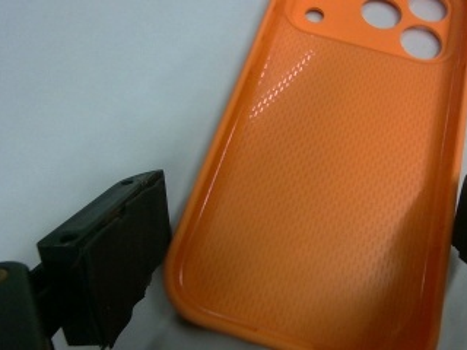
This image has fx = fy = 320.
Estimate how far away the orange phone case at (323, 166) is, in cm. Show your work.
True size ≈ 8.0 cm
Opposite edges: (209, 152), (455, 183)
Apparent size = sqrt((455 - 209)^2 + (183 - 152)^2) = 248 px
Depth = focal length * true size / apparent size = 320 * 8.0 / 248 = 10.3 cm
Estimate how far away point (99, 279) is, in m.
0.060
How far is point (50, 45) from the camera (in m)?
0.121
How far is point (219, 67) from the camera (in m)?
0.120
